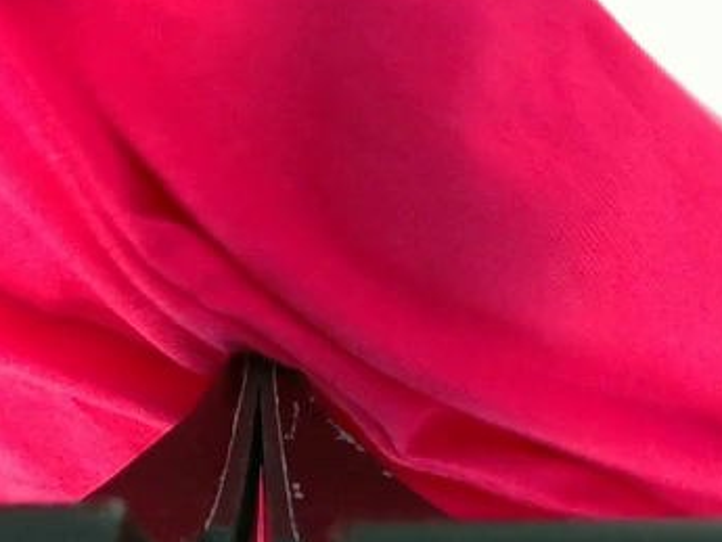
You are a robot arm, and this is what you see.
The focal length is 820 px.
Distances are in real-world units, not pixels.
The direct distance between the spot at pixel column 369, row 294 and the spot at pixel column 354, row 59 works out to 3.8 cm.
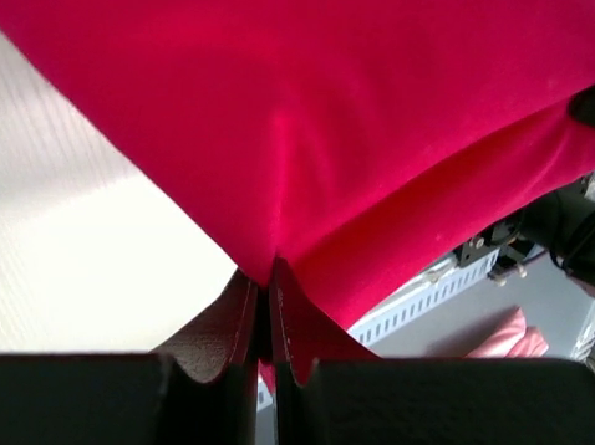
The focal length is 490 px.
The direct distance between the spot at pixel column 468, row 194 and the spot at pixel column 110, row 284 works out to 21.4 cm.
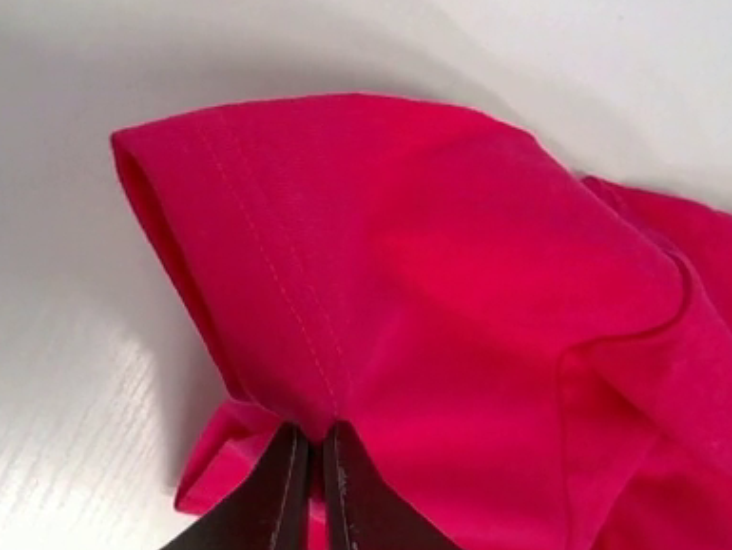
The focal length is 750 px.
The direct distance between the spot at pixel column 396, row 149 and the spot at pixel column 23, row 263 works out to 10.3 cm.
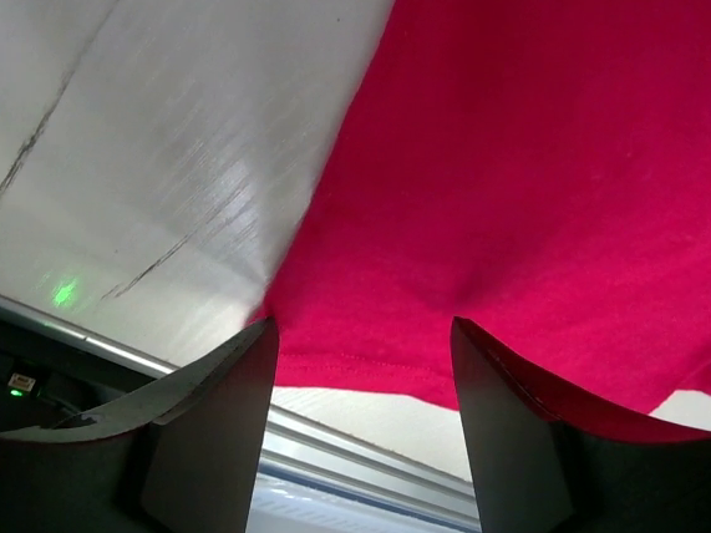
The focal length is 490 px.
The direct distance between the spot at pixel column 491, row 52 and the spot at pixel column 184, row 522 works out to 9.9 cm.
